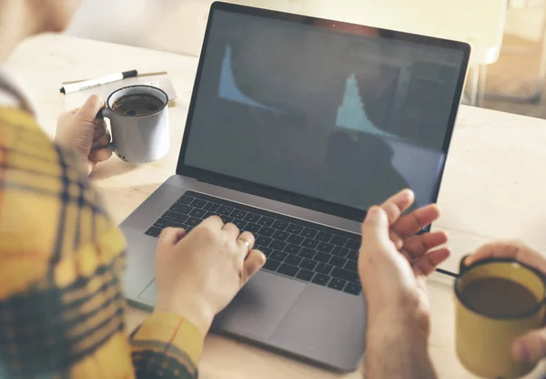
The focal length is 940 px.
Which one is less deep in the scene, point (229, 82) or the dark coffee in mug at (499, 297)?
The dark coffee in mug at (499, 297)
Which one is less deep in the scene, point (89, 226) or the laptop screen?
Point (89, 226)
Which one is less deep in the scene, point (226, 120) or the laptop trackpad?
The laptop trackpad
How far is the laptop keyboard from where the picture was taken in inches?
46 in
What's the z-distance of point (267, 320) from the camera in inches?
42 in
